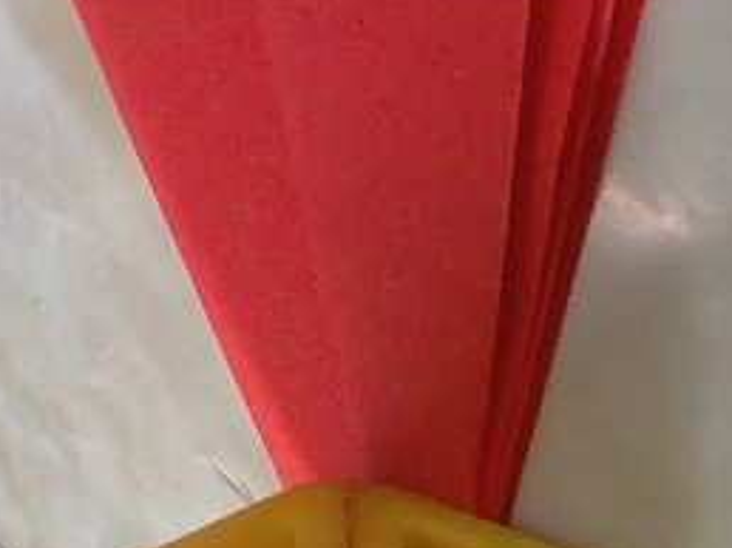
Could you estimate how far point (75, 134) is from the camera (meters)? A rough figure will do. 0.11m
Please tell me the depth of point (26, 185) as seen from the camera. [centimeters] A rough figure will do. 12cm
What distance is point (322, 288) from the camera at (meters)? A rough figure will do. 0.09m
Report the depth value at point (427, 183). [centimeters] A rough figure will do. 8cm
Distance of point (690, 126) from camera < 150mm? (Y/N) Y
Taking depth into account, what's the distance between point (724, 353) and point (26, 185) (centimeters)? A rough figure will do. 8cm
